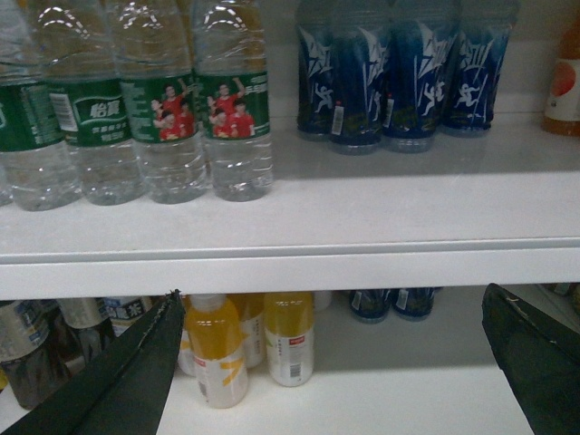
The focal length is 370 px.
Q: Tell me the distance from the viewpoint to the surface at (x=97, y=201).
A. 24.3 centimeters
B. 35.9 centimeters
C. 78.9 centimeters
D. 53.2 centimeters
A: B
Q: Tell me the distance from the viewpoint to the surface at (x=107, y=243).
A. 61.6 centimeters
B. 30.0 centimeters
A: B
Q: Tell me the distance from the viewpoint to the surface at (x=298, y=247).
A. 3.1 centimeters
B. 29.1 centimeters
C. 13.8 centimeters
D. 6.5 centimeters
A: B
